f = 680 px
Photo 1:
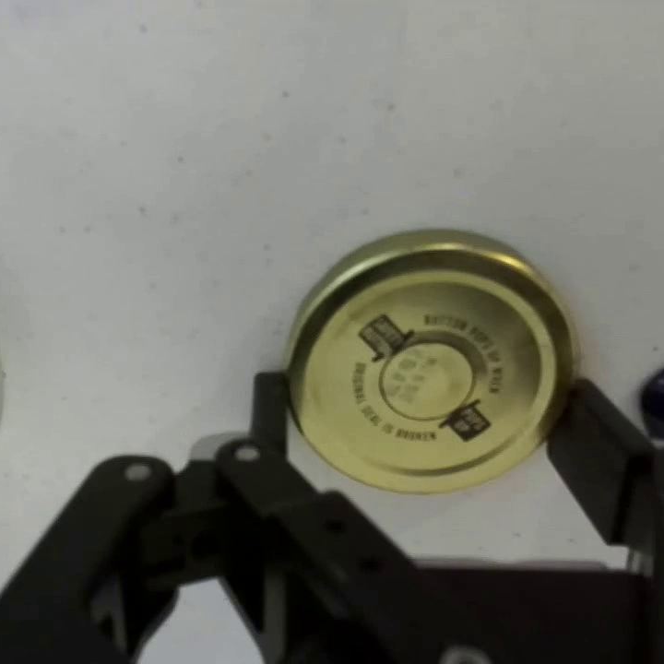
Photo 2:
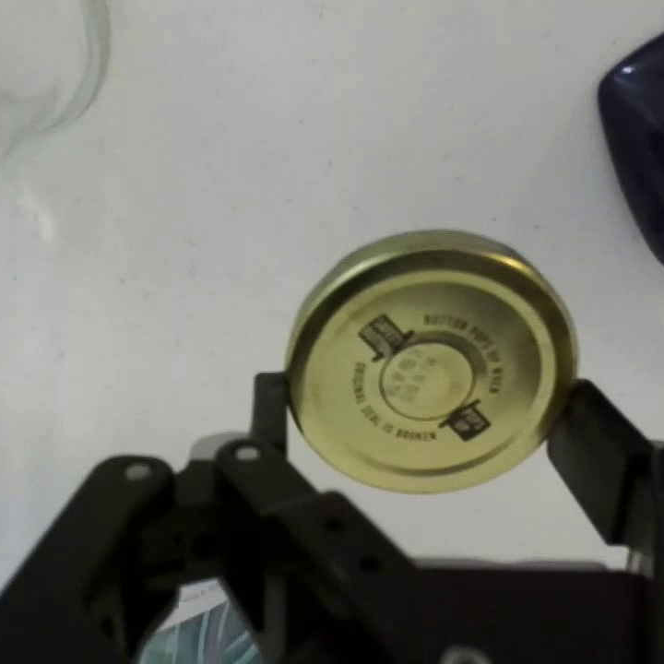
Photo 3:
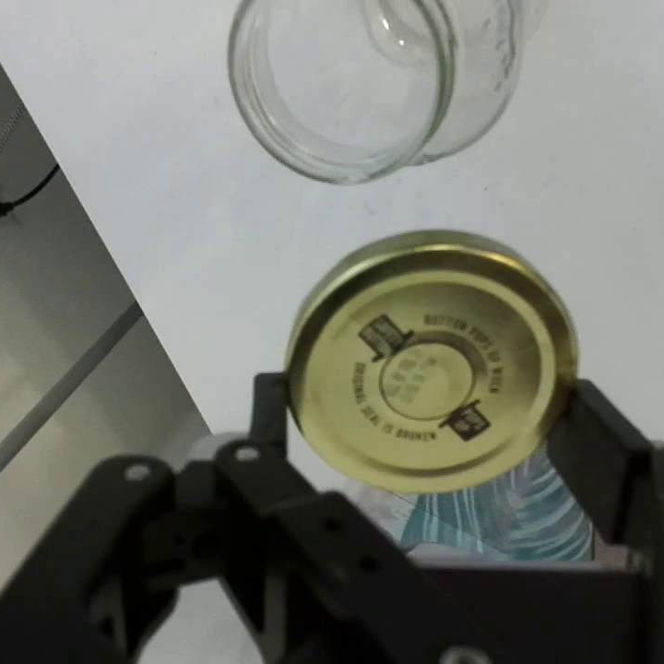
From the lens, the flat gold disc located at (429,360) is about 15.2 cm away.
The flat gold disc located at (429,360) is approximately 6.5 cm in width.
